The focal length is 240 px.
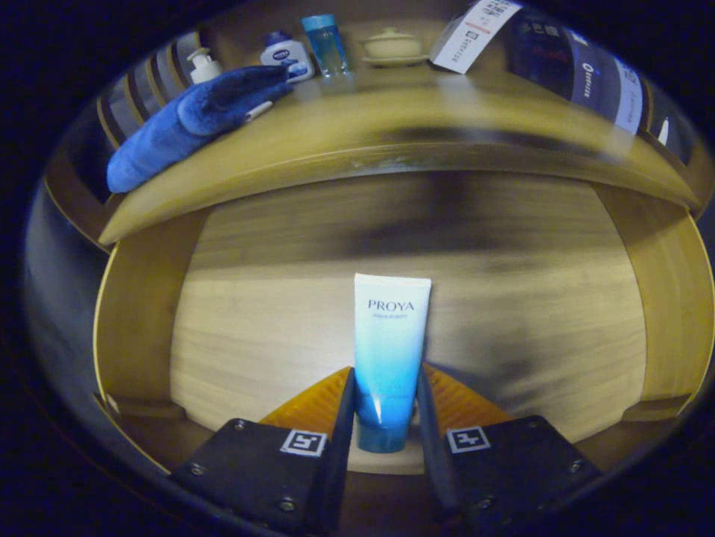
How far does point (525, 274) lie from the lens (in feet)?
0.55

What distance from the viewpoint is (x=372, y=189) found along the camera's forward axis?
23.7 centimetres

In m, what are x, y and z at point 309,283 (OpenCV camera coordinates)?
(-0.041, 0.014, 0.202)

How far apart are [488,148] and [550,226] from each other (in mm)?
164

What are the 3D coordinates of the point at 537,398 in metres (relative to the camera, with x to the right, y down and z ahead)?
(0.132, 0.113, 0.120)

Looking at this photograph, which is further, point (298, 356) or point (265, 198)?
point (265, 198)

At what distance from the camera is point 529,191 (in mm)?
201

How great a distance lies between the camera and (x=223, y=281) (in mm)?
222

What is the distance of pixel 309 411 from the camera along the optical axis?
3.34 inches

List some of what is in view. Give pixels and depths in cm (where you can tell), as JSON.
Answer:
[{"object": "folded blue towel", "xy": [192, 123]}, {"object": "lidded cream bowl", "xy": [393, 47]}, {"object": "small blue-capped bottle", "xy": [287, 57]}, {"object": "clear blue bottle", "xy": [325, 45]}, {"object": "white pump bottle", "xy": [204, 66]}, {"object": "counter", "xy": [426, 127], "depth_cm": 9.2}]

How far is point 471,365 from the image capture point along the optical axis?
0.480ft

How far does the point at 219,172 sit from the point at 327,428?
0.478 ft

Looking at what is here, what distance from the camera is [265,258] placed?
0.22 meters

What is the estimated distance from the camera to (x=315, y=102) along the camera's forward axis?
5.59 inches

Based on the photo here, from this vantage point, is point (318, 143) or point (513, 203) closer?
point (318, 143)

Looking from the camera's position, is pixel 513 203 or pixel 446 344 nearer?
pixel 446 344

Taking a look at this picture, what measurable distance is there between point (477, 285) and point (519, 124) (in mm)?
136

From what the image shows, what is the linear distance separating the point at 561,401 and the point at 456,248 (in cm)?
17.7
